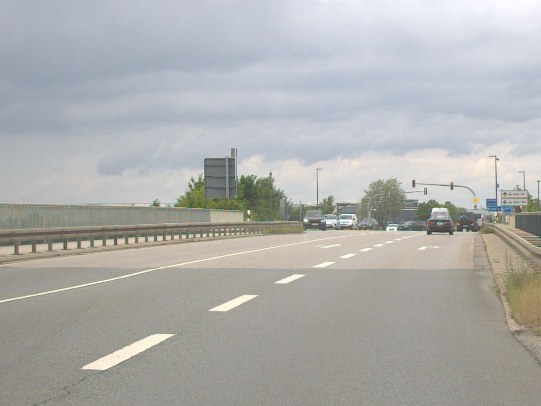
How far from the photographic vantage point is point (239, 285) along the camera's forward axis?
72.8 ft

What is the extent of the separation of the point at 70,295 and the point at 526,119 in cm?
734

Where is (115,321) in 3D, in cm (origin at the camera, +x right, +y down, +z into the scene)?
(-183, 139, 1553)

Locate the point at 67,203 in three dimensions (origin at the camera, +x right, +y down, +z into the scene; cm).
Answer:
(-697, 0, 4513)

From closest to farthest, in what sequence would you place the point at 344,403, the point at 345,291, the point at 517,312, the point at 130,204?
the point at 344,403 → the point at 517,312 → the point at 345,291 → the point at 130,204

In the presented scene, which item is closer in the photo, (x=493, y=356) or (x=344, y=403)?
(x=344, y=403)

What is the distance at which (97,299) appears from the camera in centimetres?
1881

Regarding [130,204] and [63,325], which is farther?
[130,204]

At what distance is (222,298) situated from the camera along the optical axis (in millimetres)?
19297

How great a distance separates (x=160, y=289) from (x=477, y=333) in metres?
7.60

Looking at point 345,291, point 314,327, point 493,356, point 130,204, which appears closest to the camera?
point 493,356

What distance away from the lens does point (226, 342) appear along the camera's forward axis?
1345 centimetres

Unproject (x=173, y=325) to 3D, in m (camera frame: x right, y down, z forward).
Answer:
(-1.12, 1.41, 15.20)

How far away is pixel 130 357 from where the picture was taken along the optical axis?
12151 mm

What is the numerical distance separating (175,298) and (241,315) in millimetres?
2762

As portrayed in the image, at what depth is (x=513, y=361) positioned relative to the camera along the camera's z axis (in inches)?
470

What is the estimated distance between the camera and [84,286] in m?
21.9

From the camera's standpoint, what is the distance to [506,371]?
11.4 m

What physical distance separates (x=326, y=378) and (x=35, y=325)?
17.4 ft

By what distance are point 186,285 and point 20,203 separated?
19.6 meters

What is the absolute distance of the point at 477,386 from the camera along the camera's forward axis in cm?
1037

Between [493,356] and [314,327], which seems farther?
[314,327]

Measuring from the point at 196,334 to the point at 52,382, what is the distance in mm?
3862
